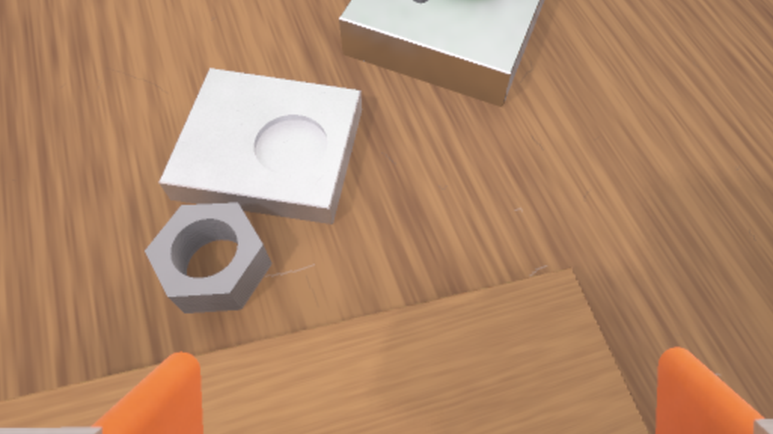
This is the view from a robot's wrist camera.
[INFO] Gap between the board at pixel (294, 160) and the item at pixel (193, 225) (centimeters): 0.5
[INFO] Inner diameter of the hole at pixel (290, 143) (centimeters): 2.7
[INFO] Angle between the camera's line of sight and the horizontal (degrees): 63
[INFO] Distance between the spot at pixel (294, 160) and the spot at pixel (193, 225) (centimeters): 4.2
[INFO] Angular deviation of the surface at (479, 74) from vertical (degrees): 0
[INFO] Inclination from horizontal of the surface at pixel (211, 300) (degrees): 88
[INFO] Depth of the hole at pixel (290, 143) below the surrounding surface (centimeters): 0.3
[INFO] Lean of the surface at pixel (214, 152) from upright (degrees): 90
